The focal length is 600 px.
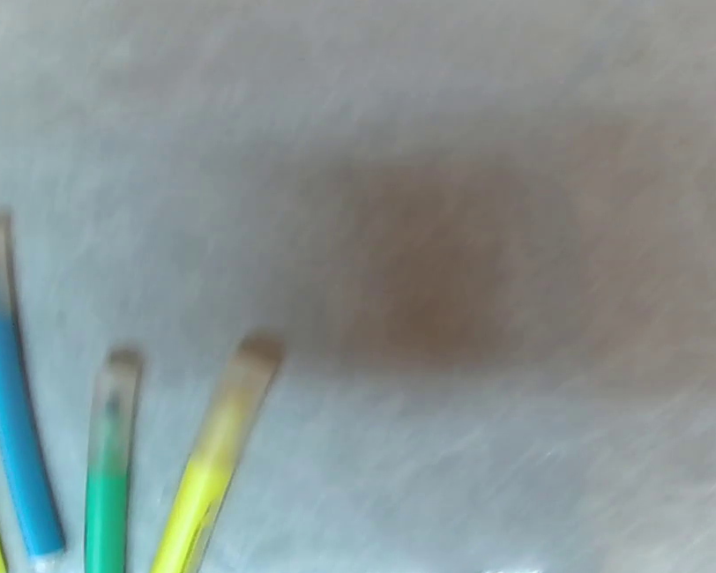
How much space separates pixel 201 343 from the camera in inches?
7.73

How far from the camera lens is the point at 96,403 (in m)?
0.20

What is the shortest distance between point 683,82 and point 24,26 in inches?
11.14

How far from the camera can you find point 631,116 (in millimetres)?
201

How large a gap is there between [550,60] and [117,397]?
0.20 metres

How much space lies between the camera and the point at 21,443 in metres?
0.19

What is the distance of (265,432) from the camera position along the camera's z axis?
7.59 inches

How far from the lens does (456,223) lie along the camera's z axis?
0.651ft

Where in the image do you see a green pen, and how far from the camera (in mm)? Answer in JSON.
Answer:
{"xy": [106, 500], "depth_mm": 188}

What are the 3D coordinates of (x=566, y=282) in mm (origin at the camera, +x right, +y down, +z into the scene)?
(72, -2, 196)

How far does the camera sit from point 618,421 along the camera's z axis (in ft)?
0.62

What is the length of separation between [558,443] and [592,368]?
0.03m

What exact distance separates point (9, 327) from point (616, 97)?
248 mm

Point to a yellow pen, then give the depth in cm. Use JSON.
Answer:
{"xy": [203, 482], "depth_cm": 19.1}

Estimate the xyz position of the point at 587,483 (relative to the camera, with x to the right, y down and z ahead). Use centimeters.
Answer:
(8.1, 6.8, 18.8)

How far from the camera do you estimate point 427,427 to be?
192 mm
